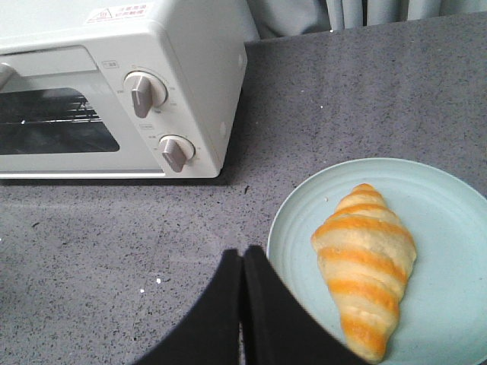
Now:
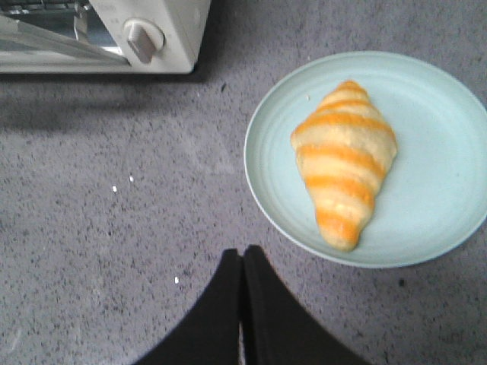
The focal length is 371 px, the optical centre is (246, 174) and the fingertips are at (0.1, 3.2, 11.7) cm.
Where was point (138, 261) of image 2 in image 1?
out of view
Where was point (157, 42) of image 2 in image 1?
[188, 153]
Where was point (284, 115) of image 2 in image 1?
[305, 216]
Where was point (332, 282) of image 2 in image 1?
out of view
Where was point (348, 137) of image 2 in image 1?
[367, 242]
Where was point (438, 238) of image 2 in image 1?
[470, 348]
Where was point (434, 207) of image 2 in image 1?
[460, 313]
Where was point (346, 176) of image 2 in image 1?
[368, 281]
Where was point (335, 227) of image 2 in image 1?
[361, 336]
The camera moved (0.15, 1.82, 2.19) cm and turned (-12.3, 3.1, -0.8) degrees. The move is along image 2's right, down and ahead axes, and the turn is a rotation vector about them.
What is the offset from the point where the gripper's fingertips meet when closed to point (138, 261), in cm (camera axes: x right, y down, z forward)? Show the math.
In image 1: out of view, so can't triangulate
Depth by eye: about 32.2 cm
Right of the camera = (x - centre x) * depth / focal length = (138 - 246) * 32.2 / 371 = -9.4 cm
Down from the camera = (y - centre y) * depth / focal length = (261 - 174) * 32.2 / 371 = 7.6 cm
Offset = (right, down, depth) - fingertips = (-9.4, 7.6, 32.2) - (0.1, 3.2, 11.7) = (-9.5, 4.4, 20.5) cm
Would closing now pinch that exact spot? no
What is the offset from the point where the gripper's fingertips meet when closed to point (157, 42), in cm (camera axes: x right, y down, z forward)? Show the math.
In image 1: (188, 153)
Lens distortion: small
Without the rotation = (188, 153) rotated by (12.3, -3.1, 0.8) degrees = (166, 69)
Parallax in y = 69 - 42 = 27 px
Pixels from centre = 69 - 174 = -105 px
Depth = (focal length * move down - pixels from centre * move ahead) / parallax = (371 * 1.82 - (-105) * 2.19) / 27 = (675.22 - (-229.95)) / 27 = 905.17 / 27 = 33.5 cm
Right of the camera: about -7.9 cm
Down from the camera: about -11.8 cm
Offset = (right, down, depth) - fingertips = (-7.9, -11.8, 33.5) - (0.1, 3.2, 11.7) = (-8.0, -15.0, 21.8) cm
Would closing now pinch that exact spot? no
